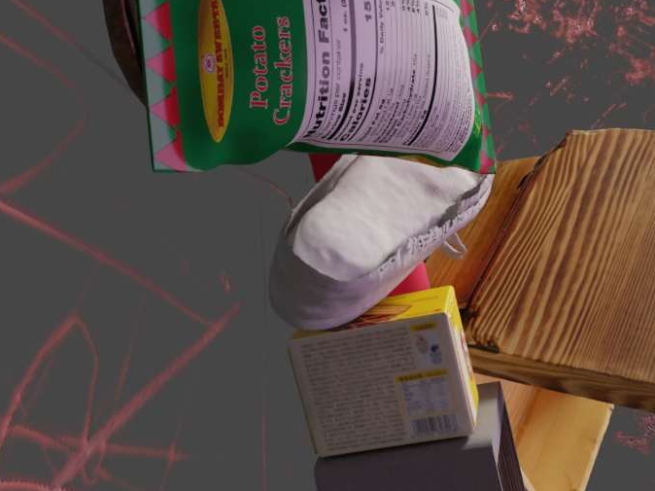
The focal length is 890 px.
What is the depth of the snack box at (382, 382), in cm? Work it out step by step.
Endpoints: (299, 396), (469, 356)
Physical size ≈ 11.3 cm
Size in pixels = sqrt((469 - 299)^2 + (396 - 356)^2) = 175 px
Depth = focal length * physical size / size in pixels = 890 * 11.3 / 175 = 57.5 cm
